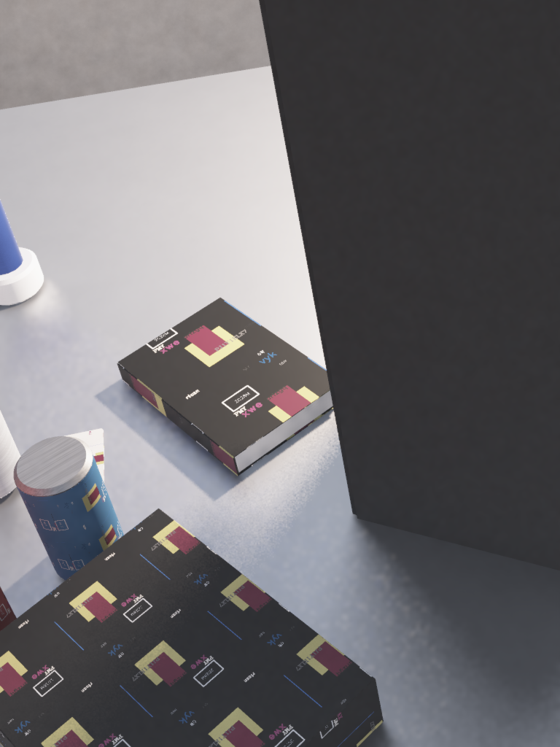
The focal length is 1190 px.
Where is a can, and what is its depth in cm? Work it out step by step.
Pixel: (67, 502)
Opposite edges: (41, 440), (94, 556)
Apparent span = √((94 - 41)² + (556 - 440)²) = 128 px
True span ≈ 10.8 cm
Distance from the camera = focal length × true span / apparent span = 1190 × 10.8 / 128 = 100.4 cm
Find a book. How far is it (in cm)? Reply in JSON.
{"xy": [229, 384], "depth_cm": 114.3}
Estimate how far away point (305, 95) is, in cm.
74.3
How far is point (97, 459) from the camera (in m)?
1.130
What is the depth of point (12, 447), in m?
1.102
